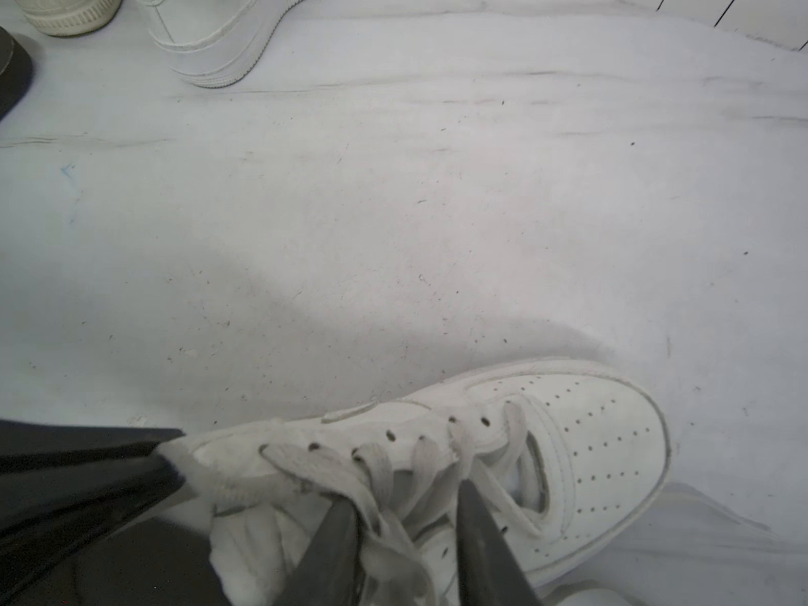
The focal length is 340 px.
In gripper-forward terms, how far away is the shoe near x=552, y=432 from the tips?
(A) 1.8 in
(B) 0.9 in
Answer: A
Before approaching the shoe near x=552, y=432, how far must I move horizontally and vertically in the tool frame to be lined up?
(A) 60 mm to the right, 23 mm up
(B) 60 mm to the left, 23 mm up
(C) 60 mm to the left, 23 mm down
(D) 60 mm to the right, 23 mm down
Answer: D
